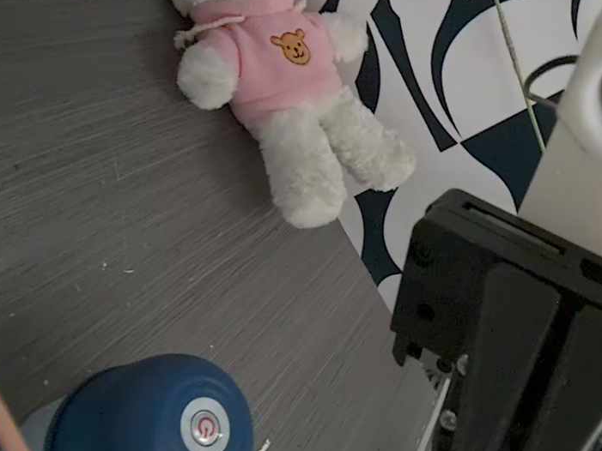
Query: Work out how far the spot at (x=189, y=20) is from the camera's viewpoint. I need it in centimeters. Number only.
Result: 63.7
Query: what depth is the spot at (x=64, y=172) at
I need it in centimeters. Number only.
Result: 46.3
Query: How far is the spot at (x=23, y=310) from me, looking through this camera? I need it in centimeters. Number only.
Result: 40.3
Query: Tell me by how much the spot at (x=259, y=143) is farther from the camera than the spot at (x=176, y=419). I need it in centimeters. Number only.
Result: 30.7
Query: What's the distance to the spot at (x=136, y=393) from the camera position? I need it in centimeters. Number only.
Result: 30.1
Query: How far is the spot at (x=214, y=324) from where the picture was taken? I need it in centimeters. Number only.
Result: 50.6
